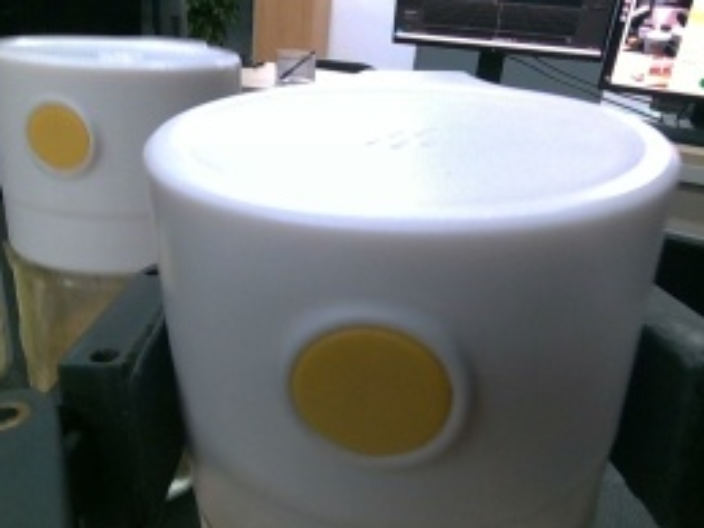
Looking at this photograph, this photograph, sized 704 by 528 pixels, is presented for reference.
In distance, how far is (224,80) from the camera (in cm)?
13.6

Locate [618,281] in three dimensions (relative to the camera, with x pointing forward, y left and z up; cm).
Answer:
(6.0, -2.6, -0.2)

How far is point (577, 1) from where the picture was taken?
62.32 inches

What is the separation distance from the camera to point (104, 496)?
72 millimetres

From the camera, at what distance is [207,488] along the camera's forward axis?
7.8 cm

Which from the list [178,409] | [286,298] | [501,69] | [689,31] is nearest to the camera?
[286,298]

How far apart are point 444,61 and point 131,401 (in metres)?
1.927

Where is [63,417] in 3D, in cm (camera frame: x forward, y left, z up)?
(6.9, 3.4, -1.8)

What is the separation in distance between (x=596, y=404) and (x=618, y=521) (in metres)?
0.151

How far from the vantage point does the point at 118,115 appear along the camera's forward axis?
0.120 meters

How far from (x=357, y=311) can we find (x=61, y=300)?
0.110m

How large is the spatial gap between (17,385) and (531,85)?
1797mm

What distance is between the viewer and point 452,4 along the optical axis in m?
1.669

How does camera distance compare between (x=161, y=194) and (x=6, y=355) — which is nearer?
(x=161, y=194)

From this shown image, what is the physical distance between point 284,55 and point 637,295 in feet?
5.770

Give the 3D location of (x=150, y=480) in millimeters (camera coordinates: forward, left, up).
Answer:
(74, 25, -27)

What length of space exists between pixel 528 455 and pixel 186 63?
10.6 cm

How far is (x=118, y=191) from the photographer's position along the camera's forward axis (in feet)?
0.415

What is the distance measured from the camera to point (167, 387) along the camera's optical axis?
0.261 ft

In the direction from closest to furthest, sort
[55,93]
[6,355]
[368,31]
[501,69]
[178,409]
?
[178,409], [55,93], [6,355], [501,69], [368,31]

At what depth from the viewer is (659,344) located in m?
0.075

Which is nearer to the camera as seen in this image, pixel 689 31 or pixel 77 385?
pixel 77 385

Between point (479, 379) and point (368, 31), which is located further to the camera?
point (368, 31)
